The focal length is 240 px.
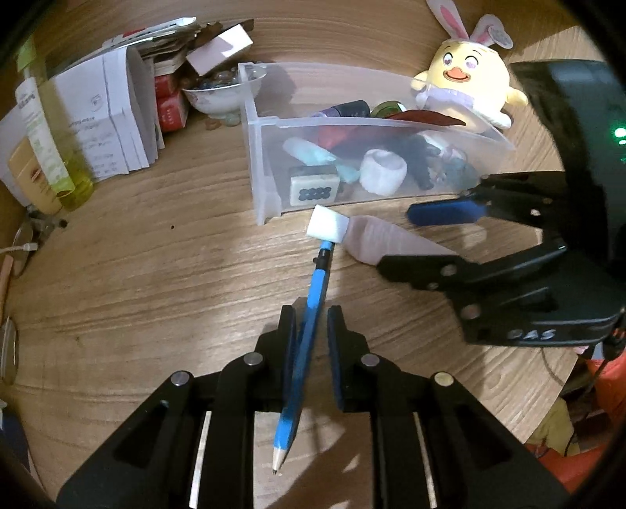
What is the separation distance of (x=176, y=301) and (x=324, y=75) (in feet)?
0.856

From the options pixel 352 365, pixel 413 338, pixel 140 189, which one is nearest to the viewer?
pixel 352 365

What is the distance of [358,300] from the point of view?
0.141 metres

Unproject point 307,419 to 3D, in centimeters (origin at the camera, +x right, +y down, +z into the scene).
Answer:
(-0.3, 8.4, 10.0)

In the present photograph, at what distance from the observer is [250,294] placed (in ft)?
0.447

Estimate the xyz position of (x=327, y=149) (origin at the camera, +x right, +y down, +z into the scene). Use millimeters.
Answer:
(8, -60, 130)

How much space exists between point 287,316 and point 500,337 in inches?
3.72

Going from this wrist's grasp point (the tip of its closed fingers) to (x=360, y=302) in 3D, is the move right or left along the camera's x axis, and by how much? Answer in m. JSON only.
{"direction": "right", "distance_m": 0.029}

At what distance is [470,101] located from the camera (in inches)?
9.37

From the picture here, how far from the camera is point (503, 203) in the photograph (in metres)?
0.116

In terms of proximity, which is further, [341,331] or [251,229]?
[251,229]

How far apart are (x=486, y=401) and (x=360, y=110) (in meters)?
0.292

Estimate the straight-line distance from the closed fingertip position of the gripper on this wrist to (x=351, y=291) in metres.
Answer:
0.029

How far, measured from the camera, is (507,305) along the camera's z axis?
6.9 cm

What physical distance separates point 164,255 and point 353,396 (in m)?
0.146

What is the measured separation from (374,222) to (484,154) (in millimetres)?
137

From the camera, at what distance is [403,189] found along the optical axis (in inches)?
7.36

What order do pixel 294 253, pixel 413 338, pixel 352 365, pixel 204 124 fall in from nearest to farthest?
pixel 352 365
pixel 413 338
pixel 294 253
pixel 204 124

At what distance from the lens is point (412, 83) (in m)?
0.241

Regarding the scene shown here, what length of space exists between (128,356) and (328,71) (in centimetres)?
31.2

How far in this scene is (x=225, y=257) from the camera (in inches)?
5.83

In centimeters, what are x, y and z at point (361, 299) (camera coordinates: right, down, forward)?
(2.9, 2.8, 14.1)

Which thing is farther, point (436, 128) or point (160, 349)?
point (436, 128)

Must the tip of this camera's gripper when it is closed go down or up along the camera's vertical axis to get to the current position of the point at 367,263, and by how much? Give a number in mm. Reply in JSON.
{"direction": "up", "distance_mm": 28}

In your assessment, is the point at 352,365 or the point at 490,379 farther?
the point at 490,379

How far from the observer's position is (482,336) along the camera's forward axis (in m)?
0.077

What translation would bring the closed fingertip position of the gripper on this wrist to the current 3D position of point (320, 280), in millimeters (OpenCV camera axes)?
(4, -19, 7)
